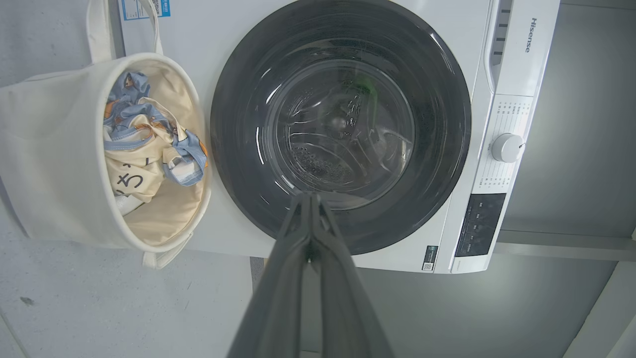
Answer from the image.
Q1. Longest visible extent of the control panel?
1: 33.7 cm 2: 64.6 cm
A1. 1

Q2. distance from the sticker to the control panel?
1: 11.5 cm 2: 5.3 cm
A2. 1

